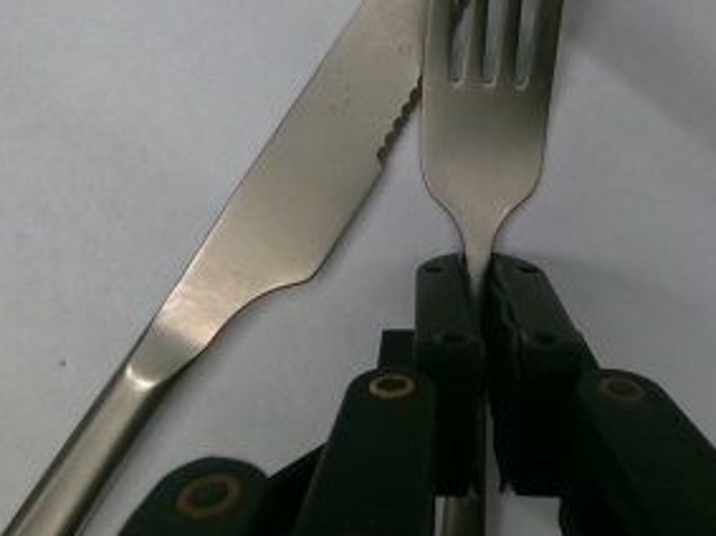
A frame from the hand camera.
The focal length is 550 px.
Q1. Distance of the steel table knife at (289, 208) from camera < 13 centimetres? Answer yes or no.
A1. Yes.

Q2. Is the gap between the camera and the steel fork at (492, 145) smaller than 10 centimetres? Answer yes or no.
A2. Yes.

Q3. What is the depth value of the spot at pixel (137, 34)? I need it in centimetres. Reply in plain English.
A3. 10.3 centimetres.

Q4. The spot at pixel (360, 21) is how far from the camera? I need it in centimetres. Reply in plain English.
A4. Its depth is about 9.8 centimetres.

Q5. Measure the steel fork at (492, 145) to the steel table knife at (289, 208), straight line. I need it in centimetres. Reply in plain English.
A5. Estimated: 4.0 centimetres.

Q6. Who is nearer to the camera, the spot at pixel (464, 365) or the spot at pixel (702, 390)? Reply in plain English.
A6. Closer: the spot at pixel (464, 365)

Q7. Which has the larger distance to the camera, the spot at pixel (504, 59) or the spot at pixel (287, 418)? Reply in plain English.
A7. The spot at pixel (287, 418) sits farther back.

